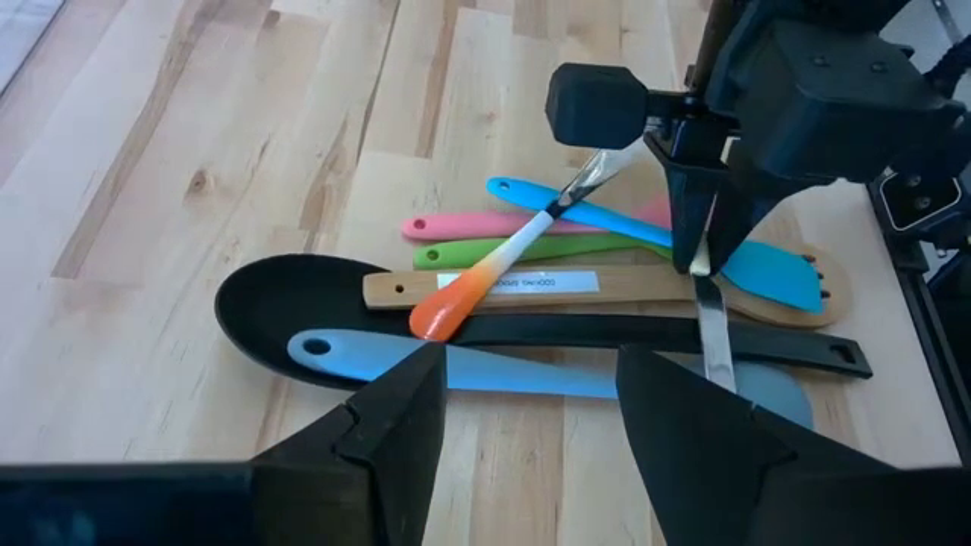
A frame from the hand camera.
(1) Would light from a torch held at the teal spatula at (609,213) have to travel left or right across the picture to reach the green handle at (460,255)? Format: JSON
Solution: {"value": "left"}
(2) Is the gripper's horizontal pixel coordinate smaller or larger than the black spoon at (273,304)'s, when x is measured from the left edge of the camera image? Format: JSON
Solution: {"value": "larger"}
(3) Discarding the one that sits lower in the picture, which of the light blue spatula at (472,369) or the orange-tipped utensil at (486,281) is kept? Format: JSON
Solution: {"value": "the orange-tipped utensil"}
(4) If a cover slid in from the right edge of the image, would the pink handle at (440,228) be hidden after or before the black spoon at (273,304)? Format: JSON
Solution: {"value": "before"}
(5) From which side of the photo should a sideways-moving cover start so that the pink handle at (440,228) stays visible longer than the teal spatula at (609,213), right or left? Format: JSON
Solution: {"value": "right"}
